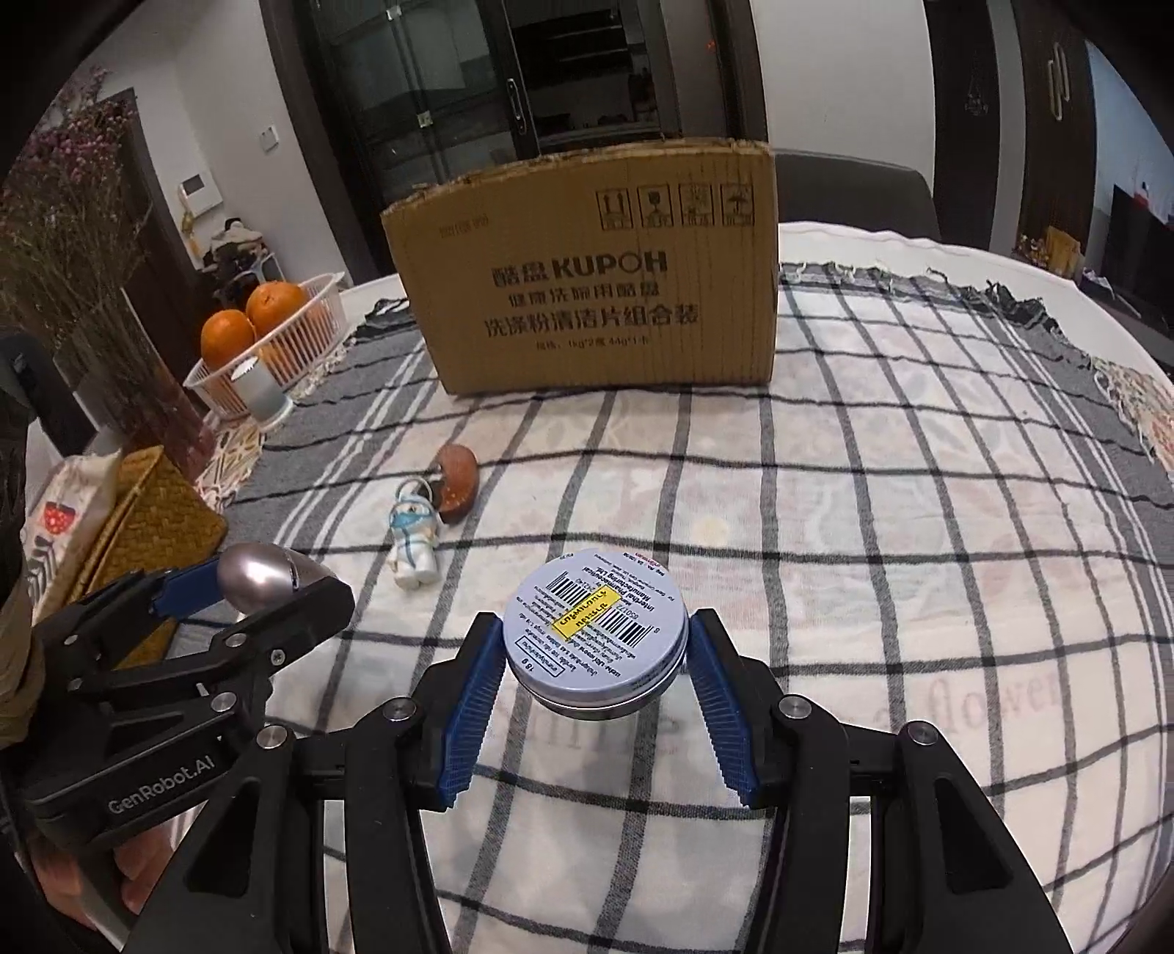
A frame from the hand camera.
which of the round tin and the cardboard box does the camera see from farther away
The cardboard box.
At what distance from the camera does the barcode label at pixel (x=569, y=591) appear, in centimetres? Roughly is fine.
12 centimeters.
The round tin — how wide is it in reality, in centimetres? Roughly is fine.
5 centimeters.
